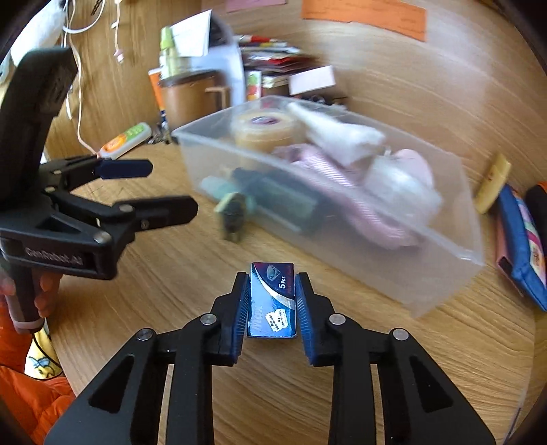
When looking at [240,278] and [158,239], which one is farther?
[158,239]

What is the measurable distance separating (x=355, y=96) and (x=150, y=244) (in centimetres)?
36.3

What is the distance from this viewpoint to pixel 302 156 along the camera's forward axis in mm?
159

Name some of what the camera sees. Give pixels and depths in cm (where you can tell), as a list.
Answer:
- clear plastic bin [441, 274]
- little blue packet [272, 297]: 11.6 cm

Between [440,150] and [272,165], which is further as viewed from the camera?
[440,150]

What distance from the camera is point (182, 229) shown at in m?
0.19

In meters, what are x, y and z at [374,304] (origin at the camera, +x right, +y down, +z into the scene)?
(0.078, 0.058, 0.136)

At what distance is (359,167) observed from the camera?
160 millimetres

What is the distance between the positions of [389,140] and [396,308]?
0.18 metres

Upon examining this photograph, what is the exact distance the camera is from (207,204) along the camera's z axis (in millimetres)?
209

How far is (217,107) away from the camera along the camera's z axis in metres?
0.29

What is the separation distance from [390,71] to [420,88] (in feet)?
0.18

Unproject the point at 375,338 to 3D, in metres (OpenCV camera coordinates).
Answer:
(0.042, 0.044, 0.068)

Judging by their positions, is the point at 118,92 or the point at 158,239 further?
the point at 118,92

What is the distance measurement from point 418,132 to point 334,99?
0.488 feet

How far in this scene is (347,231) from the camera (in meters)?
0.12

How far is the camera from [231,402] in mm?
93

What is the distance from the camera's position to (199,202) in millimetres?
212
